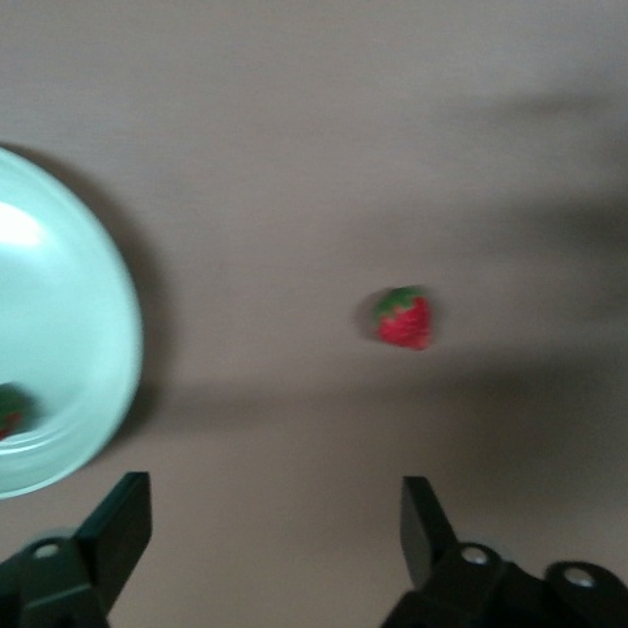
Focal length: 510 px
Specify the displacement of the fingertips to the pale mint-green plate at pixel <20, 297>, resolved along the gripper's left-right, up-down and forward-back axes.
15.1cm to the left, 6.4cm up, 12.5cm forward
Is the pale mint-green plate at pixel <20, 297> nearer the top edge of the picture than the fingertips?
yes
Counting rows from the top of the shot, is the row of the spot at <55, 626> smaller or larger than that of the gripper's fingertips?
larger
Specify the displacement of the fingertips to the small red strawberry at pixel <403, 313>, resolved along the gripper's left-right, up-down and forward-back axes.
6.2cm to the right, 5.6cm up, 11.5cm forward
